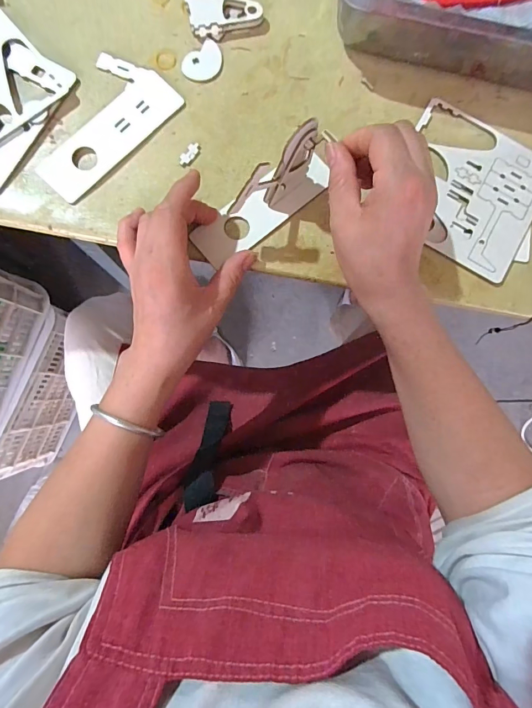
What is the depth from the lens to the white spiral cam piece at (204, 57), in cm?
37.1
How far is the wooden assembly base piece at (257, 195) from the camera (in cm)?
32.5
